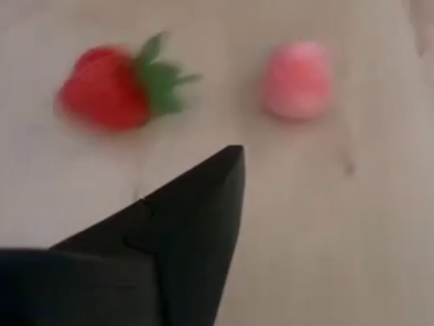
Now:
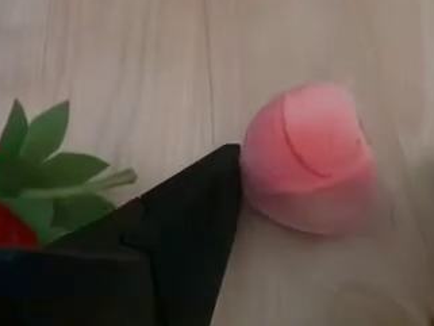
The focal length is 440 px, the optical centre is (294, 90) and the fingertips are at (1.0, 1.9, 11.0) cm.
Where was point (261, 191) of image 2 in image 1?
[267, 96]
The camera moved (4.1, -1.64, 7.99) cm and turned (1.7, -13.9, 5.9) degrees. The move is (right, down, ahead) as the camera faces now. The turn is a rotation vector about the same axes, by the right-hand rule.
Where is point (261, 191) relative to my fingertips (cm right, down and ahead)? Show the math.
Same point in image 1: (267, 96)
Lens distortion: small
With the camera's turn undone = (267, 96) rotated by (-1.7, 13.9, -5.9) degrees = (376, 107)
Disparity in x = 376 − 261 = 115 px
Pixels from centre = 376 − 294 = 82 px
Depth = (focal length × move right − pixels from centre × move ahead) ÷ disparity = (440 × 4.1 − 82 × 7.99) ÷ 115 = (1804 − 655.18) ÷ 115 = 1148.82 ÷ 115 = 10.0 cm
Right of the camera = (x − centre x) × depth ÷ focal length = (261 − 294) × 10.0 ÷ 440 = -0.8 cm
Down from the camera = (y − centre y) × depth ÷ focal length = (191 − 90) × 10.0 ÷ 440 = 2.3 cm
From the fingertips = (right, down, depth) − fingertips = (-0.8, 2.3, 10.0) − (1.0, 1.9, 11.0) = (-1.8, 0.4, -1.0) cm
Between the fingers? yes
